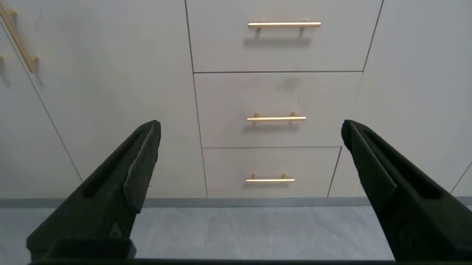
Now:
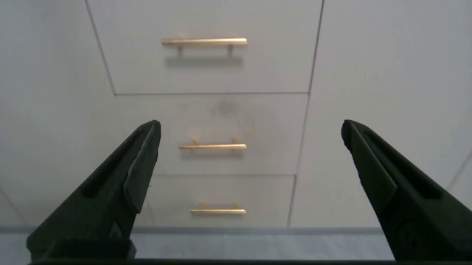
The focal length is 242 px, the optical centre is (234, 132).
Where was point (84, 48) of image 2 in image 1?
[176, 32]
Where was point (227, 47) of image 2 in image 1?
[299, 29]
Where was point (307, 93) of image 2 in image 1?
[361, 71]
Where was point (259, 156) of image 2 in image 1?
[313, 128]
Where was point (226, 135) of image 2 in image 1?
[287, 108]
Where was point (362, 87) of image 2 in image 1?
[409, 63]
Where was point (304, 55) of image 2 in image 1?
[363, 35]
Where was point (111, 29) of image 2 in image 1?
[203, 15]
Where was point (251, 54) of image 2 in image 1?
[318, 35]
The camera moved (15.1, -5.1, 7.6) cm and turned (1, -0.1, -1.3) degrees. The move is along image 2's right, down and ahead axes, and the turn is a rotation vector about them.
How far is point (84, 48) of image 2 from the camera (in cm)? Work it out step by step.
In image 1: (176, 32)
Lens distortion: small
Without the rotation = (176, 32) rotated by (-1, 0.1, 1.3) degrees = (179, 36)
Disparity in x = 179 - 84 = 95 px
Pixels from centre = 179 - 234 = -55 px
Depth = (focal length * move right - pixels from centre * move ahead) / disparity = (242 * 15.1 - (-55) * 7.6) / 95 = (3654.2 - (-418)) / 95 = 4072.2 / 95 = 42.9 cm
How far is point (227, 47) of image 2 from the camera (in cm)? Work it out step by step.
In image 1: (299, 29)
Lens distortion: small
Without the rotation = (299, 29) rotated by (-1, 0.1, 1.3) degrees = (301, 35)
Disparity in x = 301 - 227 = 74 px
Pixels from centre = 301 - 234 = 67 px
Depth = (focal length * move right - pixels from centre * move ahead) / disparity = (242 * 15.1 - 67 * 7.6) / 74 = (3654.2 - 509.2) / 74 = 3145 / 74 = 42.5 cm
